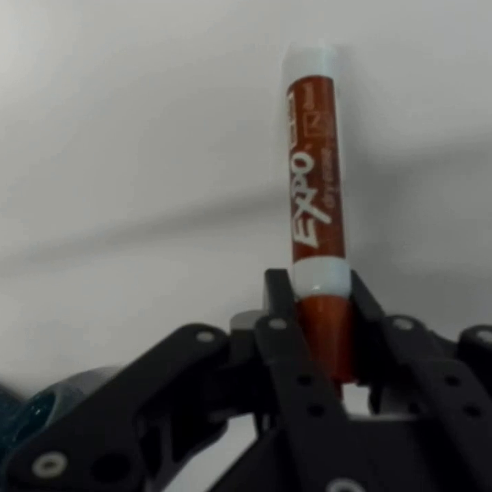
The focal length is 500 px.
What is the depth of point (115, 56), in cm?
18.4
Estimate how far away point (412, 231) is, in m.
0.209
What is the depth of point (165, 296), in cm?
21.1
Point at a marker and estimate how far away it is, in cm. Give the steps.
Location: (322, 268)
Endpoints: (291, 218), (343, 216)
Size in the image = √((343 - 291)² + (218 - 216)²) = 52 px
True size ≈ 1.7 cm
Depth = focal length · true size / size in the image = 500 · 1.7 / 52 = 16.3 cm
